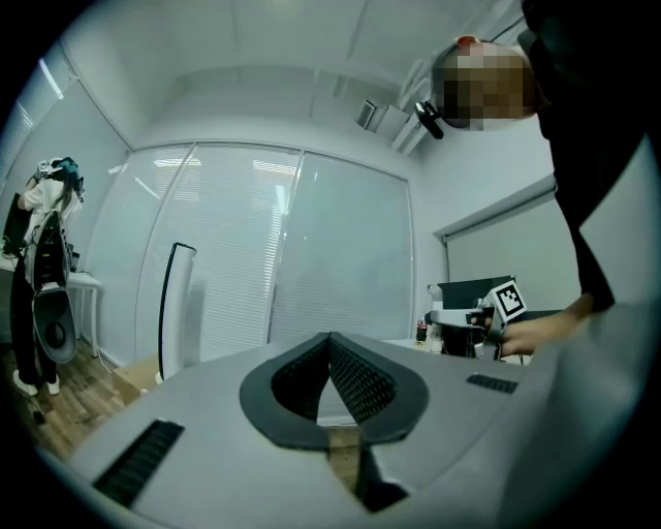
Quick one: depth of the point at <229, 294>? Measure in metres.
0.94 metres
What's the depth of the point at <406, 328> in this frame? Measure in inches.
46 inches
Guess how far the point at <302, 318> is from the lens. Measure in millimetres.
1008 millimetres
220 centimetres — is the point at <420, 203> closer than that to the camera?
yes
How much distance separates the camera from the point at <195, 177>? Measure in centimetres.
100 centimetres
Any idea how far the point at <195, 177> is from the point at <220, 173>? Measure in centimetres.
24 centimetres
